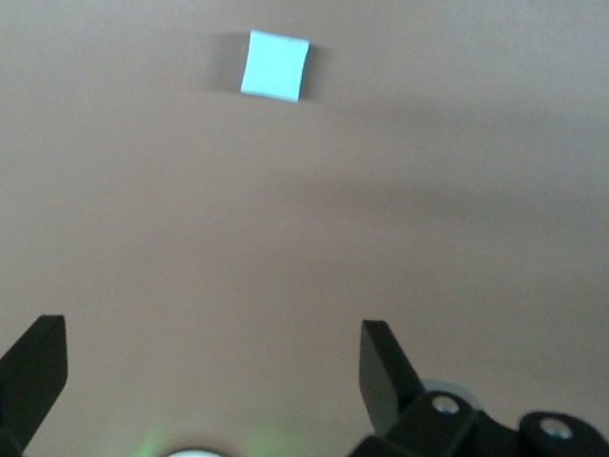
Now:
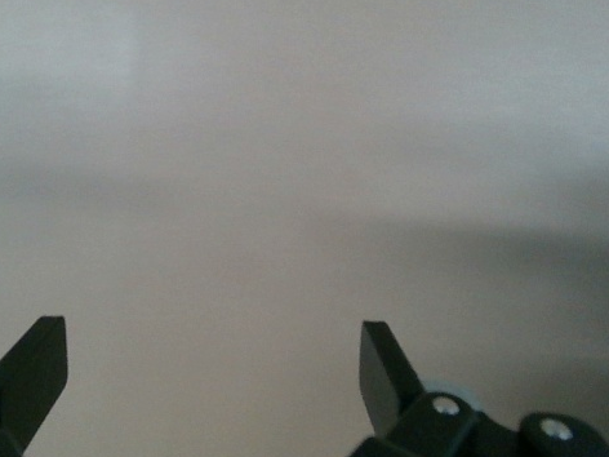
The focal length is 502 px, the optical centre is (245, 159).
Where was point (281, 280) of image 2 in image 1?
[464, 122]
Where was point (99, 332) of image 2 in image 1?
[306, 176]
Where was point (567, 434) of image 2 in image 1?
on the gripper
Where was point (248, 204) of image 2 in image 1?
[439, 58]
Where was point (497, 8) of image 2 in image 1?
out of view
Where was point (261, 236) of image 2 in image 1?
[449, 85]
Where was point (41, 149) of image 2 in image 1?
[259, 18]
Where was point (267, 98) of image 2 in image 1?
out of view
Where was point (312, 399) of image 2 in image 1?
[484, 219]
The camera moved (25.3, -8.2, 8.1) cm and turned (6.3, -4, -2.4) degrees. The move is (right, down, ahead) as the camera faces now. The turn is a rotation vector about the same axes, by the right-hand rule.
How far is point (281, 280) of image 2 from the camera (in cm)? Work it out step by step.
Same point in image 1: (464, 122)
Lens distortion: small
Corrected for the turn = (464, 122) rotated by (-6.3, 4, 2.4) degrees = (507, 187)
Parallax in x = 507 − 281 = 226 px
Pixels from centre = 507 − 245 = 262 px
Depth = (focal length × move right − pixels from centre × move ahead) / parallax = (502 × 25.3 − 262 × 8.1) / 226 = (12700.6 − 2122.2) / 226 = 10578.4 / 226 = 46.8 cm
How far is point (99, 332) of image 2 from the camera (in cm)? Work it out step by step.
Same point in image 1: (306, 176)
Lens distortion: small
Corrected for the turn = (306, 176) rotated by (-6.3, 4, 2.4) degrees = (341, 236)
Parallax in x = 341 − 99 = 242 px
Pixels from centre = 341 − 245 = 96 px
Depth = (focal length × move right − pixels from centre × move ahead) / parallax = (502 × 25.3 − 96 × 8.1) / 242 = (12700.6 − 777.6) / 242 = 11923 / 242 = 49.3 cm
